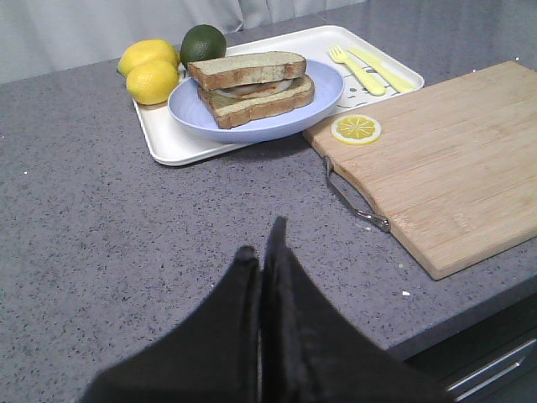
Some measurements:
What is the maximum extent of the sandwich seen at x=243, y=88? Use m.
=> 0.141 metres
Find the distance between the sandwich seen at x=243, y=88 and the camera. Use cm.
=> 50.7 centimetres
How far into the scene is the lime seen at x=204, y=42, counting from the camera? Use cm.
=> 60.3 centimetres
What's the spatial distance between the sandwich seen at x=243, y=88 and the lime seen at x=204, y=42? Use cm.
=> 14.5 centimetres
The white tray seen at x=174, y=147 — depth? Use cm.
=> 50.2 centimetres
